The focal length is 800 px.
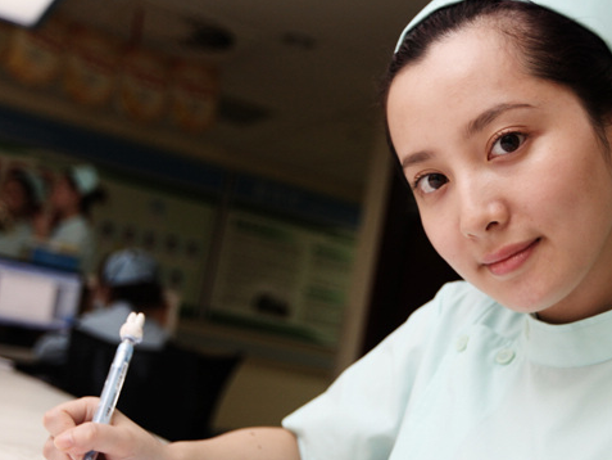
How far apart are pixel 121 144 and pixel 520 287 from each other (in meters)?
5.96

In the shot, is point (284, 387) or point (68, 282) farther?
point (284, 387)

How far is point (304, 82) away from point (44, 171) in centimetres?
222

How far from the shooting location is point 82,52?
171 inches

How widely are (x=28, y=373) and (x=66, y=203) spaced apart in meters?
1.58

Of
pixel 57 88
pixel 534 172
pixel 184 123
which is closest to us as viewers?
pixel 534 172

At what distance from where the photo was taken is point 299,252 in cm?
703

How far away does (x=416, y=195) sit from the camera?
85cm

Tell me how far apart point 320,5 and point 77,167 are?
2.79 m

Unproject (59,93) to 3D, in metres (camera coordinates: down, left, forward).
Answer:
(-0.99, 1.79, 6.19)

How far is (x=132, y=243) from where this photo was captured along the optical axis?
6.42 m

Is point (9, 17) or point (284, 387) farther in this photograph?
point (284, 387)

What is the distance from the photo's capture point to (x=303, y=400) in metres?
6.98

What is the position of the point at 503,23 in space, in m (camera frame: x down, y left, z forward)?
(-0.20, -0.19, 0.78)

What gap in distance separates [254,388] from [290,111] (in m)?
2.48

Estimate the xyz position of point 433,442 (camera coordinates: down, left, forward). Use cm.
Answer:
(24, -14, 88)

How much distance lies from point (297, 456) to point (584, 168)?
0.54m

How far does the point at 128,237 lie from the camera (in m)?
6.43

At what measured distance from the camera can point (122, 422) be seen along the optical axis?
842 mm

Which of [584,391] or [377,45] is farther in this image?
[377,45]

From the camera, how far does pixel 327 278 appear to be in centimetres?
717

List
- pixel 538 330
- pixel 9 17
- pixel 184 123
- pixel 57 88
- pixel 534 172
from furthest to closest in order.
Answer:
pixel 57 88, pixel 184 123, pixel 9 17, pixel 538 330, pixel 534 172

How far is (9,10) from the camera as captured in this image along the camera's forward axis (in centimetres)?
374
